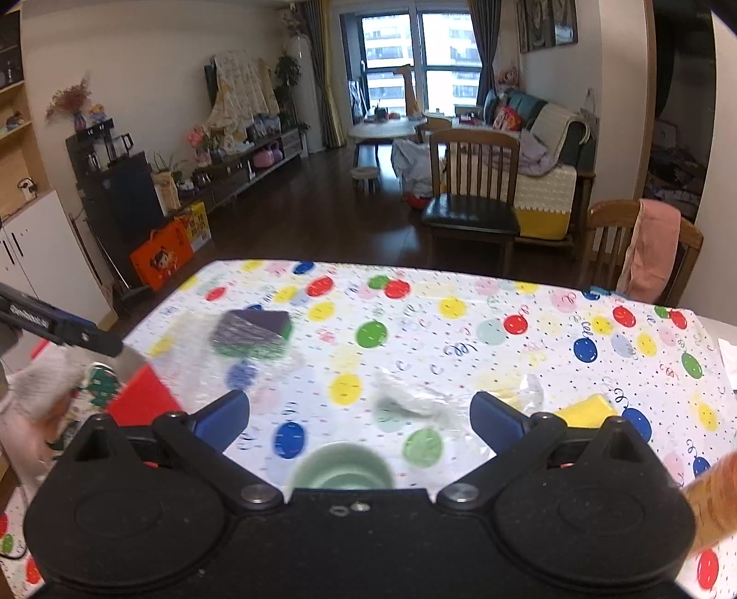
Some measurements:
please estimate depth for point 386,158 Approx. 3.63 m.
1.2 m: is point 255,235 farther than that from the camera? Yep.
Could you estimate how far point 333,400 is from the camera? Approx. 0.39 m.
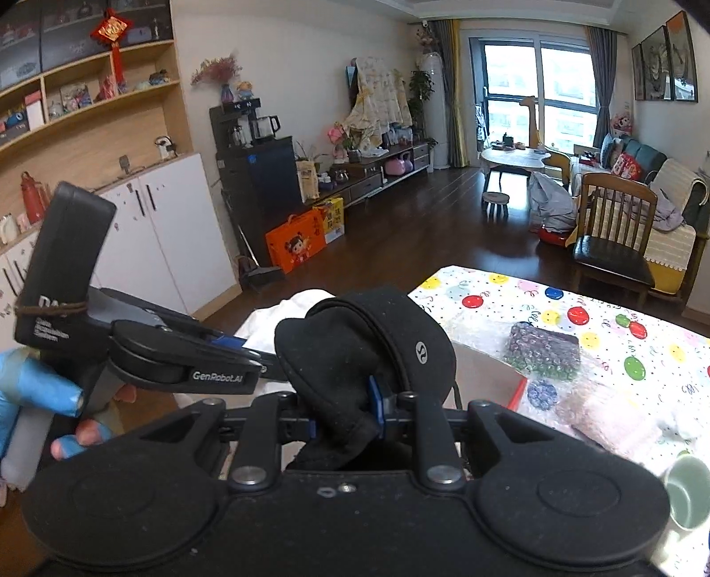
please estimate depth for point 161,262 Approx. 1.61 m.
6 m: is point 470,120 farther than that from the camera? Nope.
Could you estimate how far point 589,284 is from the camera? Approx. 1.51 m.
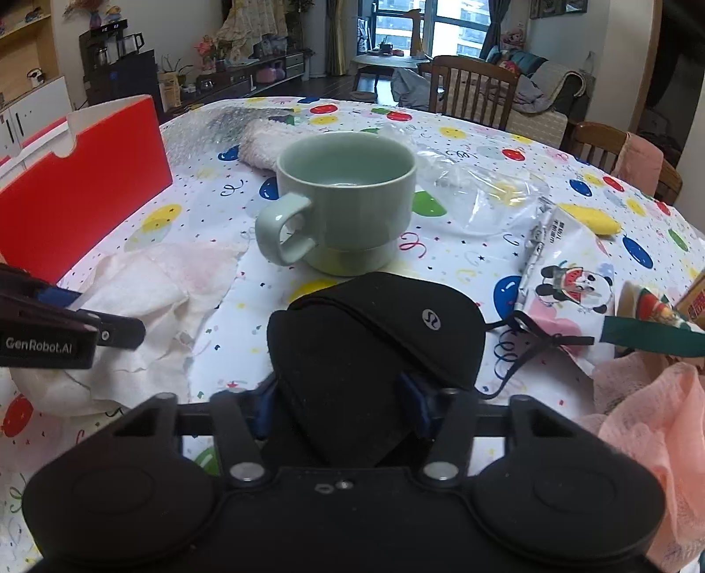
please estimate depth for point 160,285 Approx. 0.19 m.
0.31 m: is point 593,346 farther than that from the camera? Nope.
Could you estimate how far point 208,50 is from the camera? Approx. 2.21 m.
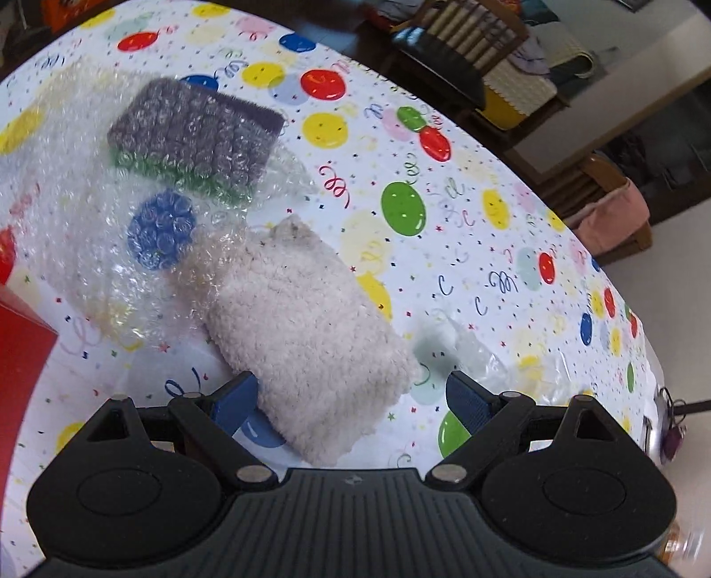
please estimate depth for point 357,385 Approx. 0.18 m.
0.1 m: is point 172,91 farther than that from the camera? Yep.
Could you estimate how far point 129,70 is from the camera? Approx. 0.19 m.
